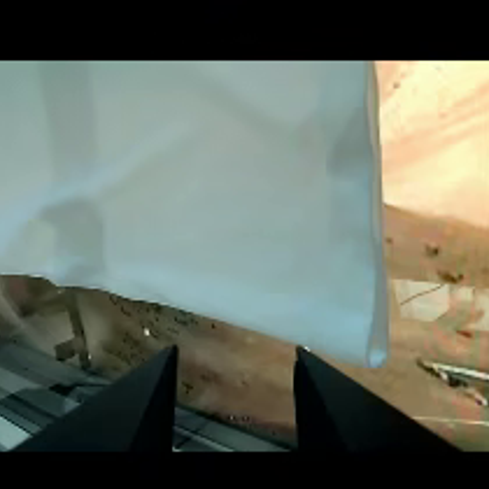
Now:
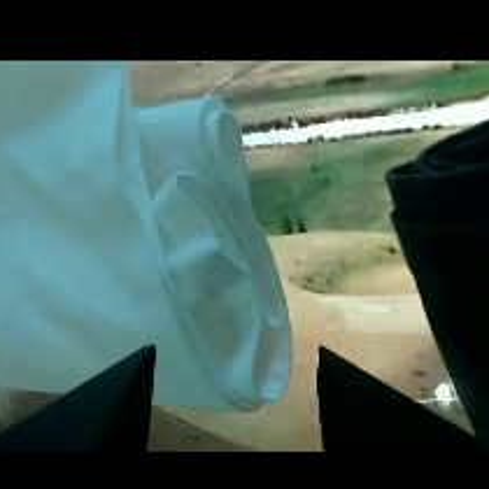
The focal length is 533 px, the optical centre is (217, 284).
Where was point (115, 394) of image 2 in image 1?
on the gripper
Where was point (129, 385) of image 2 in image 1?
on the gripper
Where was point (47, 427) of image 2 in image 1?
on the gripper
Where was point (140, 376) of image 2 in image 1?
on the gripper
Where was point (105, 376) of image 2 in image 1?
on the gripper
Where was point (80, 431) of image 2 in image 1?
on the gripper
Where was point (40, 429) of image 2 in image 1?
on the gripper
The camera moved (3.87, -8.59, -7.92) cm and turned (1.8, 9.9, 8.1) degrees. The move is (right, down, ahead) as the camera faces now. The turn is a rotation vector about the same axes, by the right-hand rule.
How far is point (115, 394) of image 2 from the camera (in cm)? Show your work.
Match in image 1: it moves with the camera, so can't triangulate
Estimated depth ~ 12.1 cm
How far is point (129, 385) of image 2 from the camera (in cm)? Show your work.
Match in image 1: it moves with the camera, so can't triangulate
Estimated depth ~ 12.8 cm
